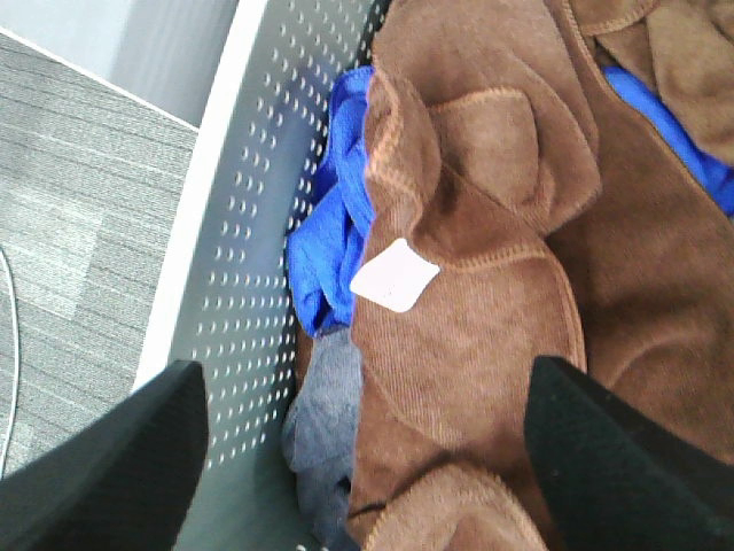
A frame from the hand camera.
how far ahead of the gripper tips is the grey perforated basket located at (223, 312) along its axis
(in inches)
4.5
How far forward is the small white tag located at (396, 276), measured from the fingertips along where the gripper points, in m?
0.105
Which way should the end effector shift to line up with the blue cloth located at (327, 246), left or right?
left
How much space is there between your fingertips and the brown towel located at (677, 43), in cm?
23.2
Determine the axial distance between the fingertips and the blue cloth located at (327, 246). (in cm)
15.9
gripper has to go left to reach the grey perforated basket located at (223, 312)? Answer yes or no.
Yes.
